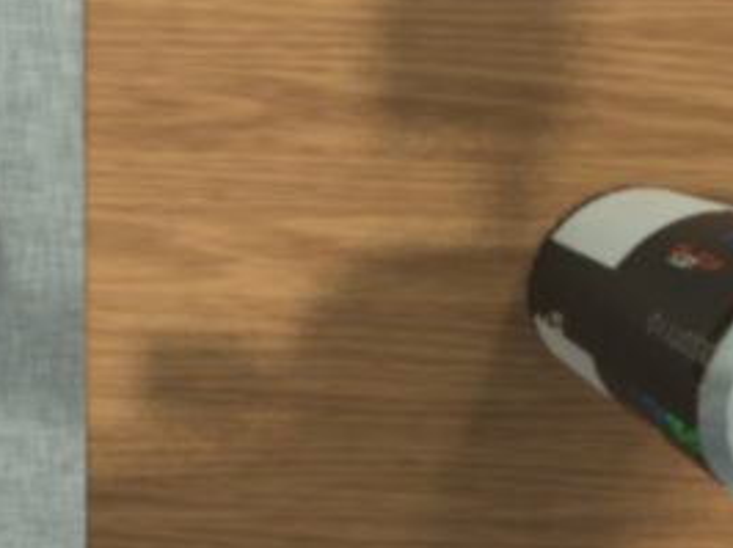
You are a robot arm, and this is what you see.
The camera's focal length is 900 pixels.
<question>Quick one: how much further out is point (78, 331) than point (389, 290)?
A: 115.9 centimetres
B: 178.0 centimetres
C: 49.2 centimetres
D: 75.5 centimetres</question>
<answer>D: 75.5 centimetres</answer>
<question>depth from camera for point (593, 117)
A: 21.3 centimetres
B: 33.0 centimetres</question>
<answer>B: 33.0 centimetres</answer>
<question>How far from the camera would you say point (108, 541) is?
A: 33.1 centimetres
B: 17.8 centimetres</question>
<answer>A: 33.1 centimetres</answer>
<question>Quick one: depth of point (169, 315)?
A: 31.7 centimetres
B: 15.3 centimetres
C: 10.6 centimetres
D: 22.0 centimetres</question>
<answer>A: 31.7 centimetres</answer>
